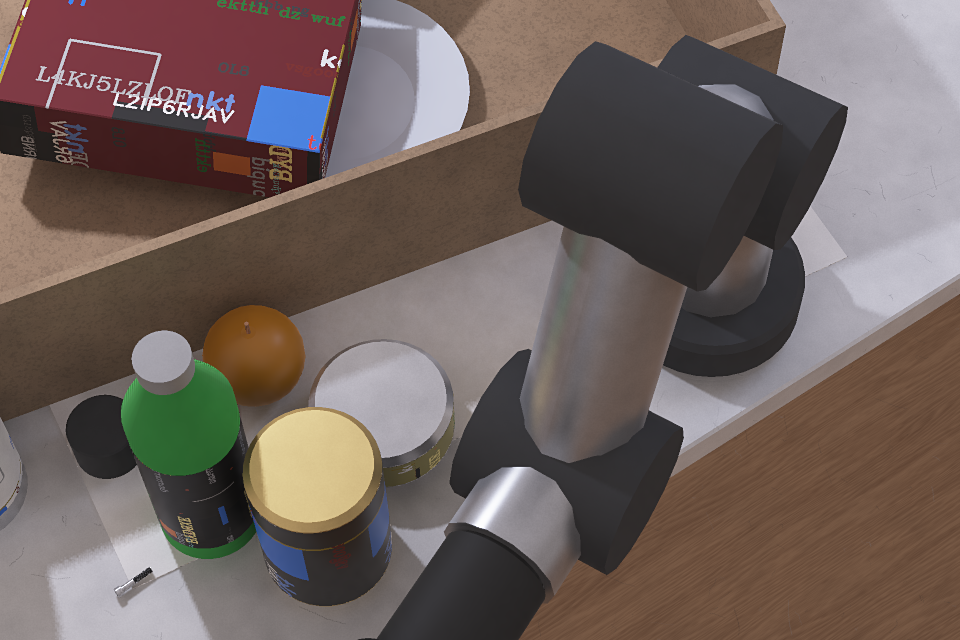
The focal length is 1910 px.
**Question:** What is the distance between the camera and the bolt at [131, 582] in cm?
**Answer:** 109.0

**Question:** Who's farther from the camera here, the can at [319, 505] or the point at [151, 173]?
**Answer:** point at [151, 173]

**Question:** distance from the cylinder at [100, 437] to the bottle at [188, 447] in cm?
**Answer:** 14.0

**Question:** Quick one: depth of the cylinder at [100, 437] in cm?
**Answer:** 110.9

**Question:** how far away is the bottle at [188, 447] from the camera in this shot
Use cm.
**Answer:** 98.8

**Question:** What is the depth value of the point at [213, 557] in cm?
**Answer:** 110.1

**Question:** Need the farther of the point at [422, 632] and the point at [227, 162] from the camera.
**Answer:** point at [227, 162]

